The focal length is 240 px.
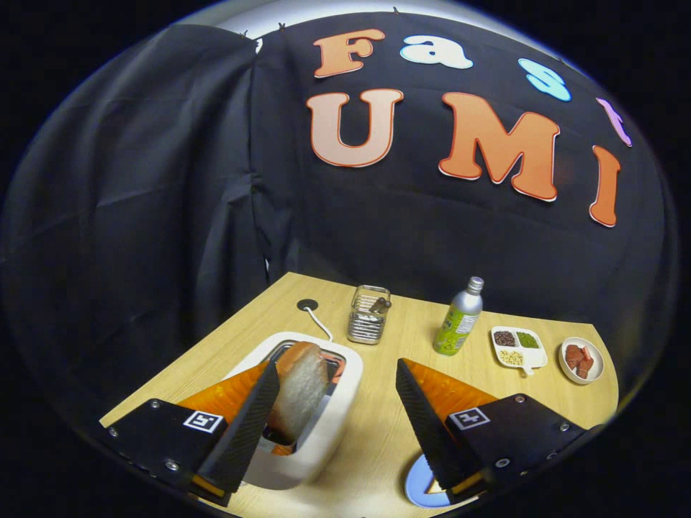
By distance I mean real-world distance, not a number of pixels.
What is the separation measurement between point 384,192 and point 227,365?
66.0 centimetres

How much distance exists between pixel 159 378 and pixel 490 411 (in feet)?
1.639

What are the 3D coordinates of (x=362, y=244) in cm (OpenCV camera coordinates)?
(5.8, -5.5, 80.0)

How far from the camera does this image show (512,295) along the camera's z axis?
61.0 cm

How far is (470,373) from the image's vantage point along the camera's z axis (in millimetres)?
381

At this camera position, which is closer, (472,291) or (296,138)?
(472,291)

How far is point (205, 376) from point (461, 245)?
2.421 feet

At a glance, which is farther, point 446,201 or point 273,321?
point 446,201

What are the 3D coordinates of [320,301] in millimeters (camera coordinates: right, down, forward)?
(-66, 131, 616)

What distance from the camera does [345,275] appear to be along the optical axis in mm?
890

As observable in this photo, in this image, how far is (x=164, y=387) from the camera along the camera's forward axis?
26.4cm

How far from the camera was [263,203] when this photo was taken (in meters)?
0.872

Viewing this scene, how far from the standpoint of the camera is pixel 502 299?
0.631 m

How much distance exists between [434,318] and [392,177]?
0.472m

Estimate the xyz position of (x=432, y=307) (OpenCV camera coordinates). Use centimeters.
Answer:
(24.6, 15.5, 62.3)

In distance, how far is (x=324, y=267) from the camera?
937 mm

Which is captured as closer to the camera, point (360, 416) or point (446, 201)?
point (360, 416)

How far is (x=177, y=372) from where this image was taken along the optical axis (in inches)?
12.25

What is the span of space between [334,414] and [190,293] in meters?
0.747

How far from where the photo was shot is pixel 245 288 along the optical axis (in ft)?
3.054

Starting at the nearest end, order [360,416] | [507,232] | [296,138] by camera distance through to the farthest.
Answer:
[360,416]
[507,232]
[296,138]

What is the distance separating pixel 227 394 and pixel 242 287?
3.000 ft

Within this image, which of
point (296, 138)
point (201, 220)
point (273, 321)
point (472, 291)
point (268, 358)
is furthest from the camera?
point (296, 138)
